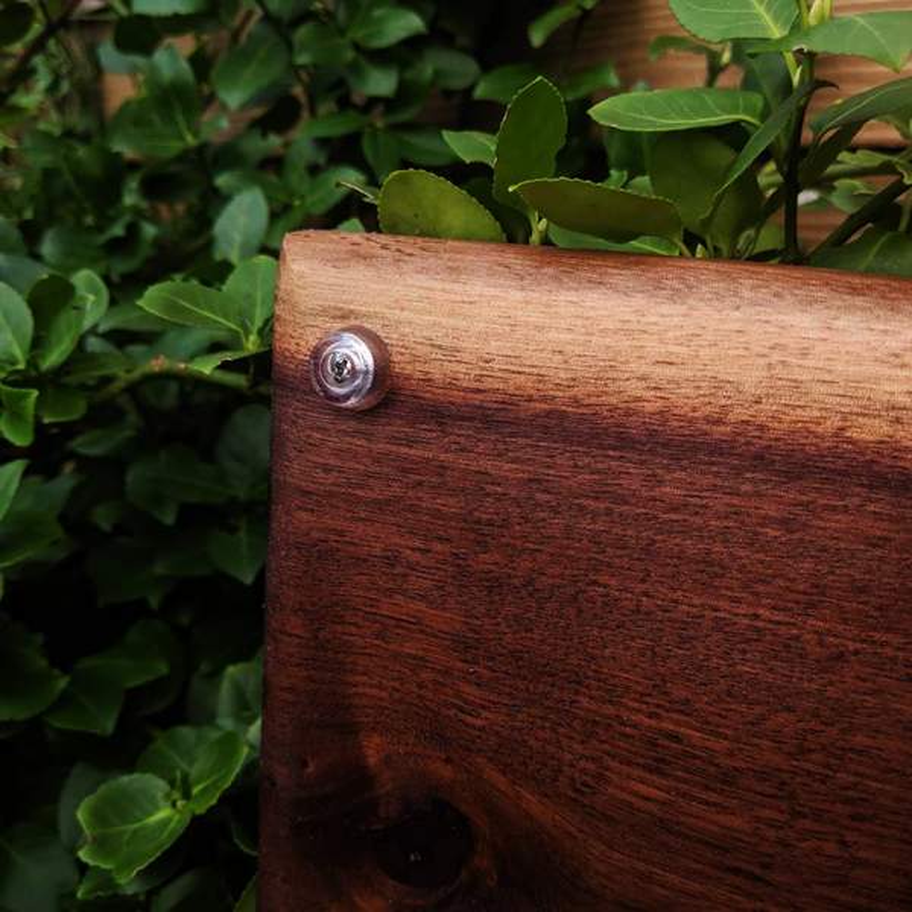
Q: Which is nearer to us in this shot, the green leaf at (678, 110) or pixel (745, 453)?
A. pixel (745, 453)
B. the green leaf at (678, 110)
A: A.
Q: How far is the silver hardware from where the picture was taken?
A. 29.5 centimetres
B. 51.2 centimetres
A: A.
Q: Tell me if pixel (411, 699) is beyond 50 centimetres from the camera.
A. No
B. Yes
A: A.
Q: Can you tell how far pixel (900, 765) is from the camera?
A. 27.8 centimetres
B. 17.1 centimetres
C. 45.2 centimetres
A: A.
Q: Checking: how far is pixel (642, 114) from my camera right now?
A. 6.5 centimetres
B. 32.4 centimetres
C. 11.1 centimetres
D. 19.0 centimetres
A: B.
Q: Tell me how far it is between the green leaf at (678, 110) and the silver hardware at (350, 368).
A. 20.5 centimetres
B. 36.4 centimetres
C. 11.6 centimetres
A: C.
